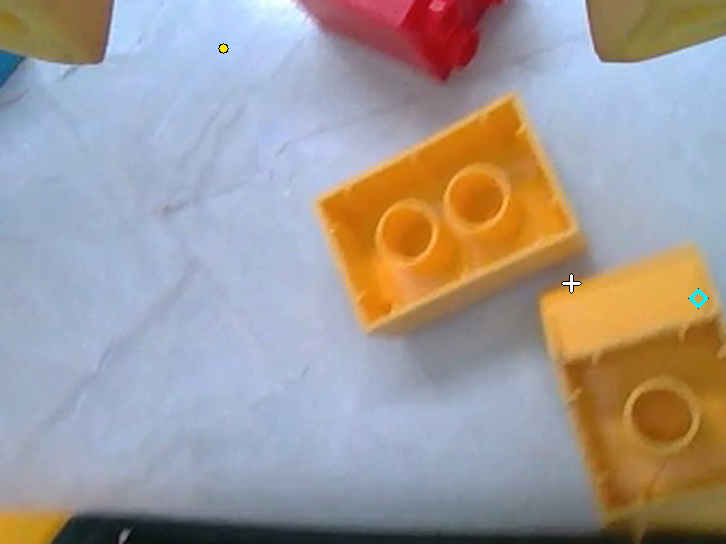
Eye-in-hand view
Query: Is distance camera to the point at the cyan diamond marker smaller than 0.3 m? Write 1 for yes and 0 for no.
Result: 1
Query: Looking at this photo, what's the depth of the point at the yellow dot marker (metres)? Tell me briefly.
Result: Approximately 0.226 m.
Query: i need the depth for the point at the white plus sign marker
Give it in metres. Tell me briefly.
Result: About 0.184 m.
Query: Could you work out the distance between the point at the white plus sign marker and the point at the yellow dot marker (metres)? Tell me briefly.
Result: 0.110 m or so.
